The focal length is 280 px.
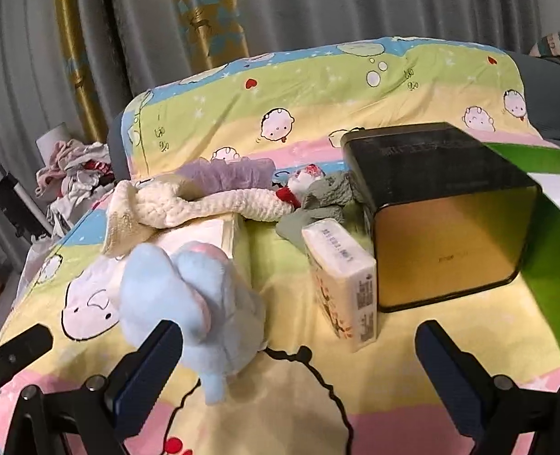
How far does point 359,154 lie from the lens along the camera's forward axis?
0.681 feet

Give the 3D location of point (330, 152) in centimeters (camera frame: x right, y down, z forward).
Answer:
(8.3, -12.6, 45.4)

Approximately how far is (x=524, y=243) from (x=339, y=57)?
1.742ft

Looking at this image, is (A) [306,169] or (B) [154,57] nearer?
(A) [306,169]

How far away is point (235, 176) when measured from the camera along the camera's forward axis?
297mm

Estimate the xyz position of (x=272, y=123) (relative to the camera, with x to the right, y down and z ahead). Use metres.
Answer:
(-0.019, -0.216, 0.559)

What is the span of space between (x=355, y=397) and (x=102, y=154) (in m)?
0.82

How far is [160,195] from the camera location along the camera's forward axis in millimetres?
229

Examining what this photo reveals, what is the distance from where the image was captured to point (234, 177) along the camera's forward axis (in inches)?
11.69

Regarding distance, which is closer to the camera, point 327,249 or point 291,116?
point 327,249

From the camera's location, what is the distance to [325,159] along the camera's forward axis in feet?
1.42

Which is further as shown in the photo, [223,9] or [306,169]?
[223,9]

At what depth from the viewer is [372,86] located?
1.675ft

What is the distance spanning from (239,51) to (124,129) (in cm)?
54.9

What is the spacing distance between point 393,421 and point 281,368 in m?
0.08

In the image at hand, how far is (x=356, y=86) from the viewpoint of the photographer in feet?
1.69

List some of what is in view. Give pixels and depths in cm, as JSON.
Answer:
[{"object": "small printed tissue pack", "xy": [346, 283], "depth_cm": 13.7}, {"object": "green-grey cloth", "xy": [323, 205], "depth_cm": 23.1}]

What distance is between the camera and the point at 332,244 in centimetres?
15.5
